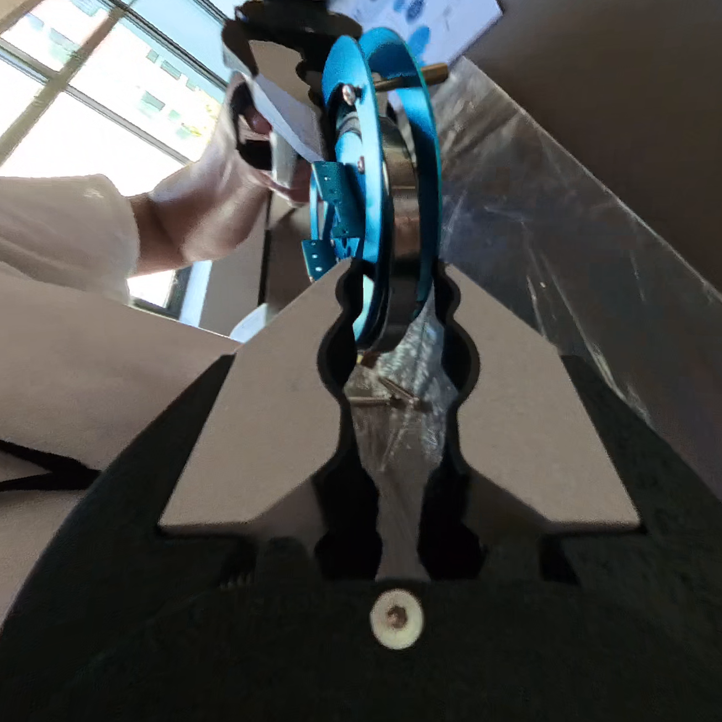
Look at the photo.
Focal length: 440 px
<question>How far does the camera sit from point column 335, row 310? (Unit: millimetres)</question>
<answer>Roughly 108mm</answer>
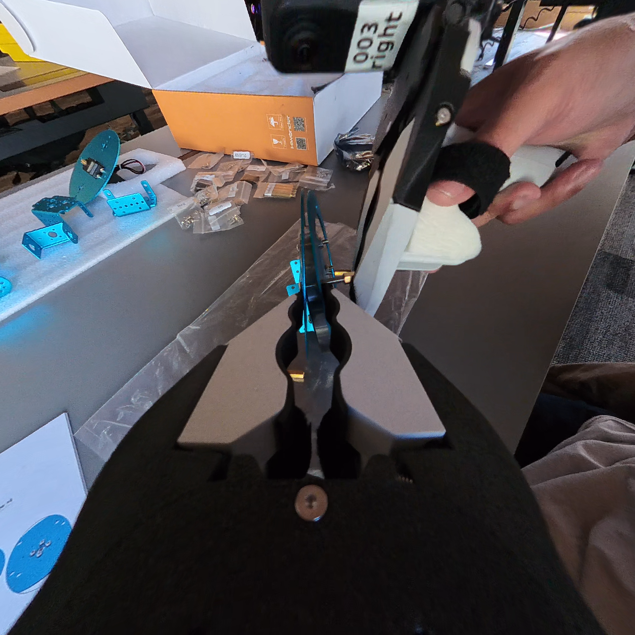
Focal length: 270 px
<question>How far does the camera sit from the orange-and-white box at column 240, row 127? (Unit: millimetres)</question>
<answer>Roughly 411mm</answer>
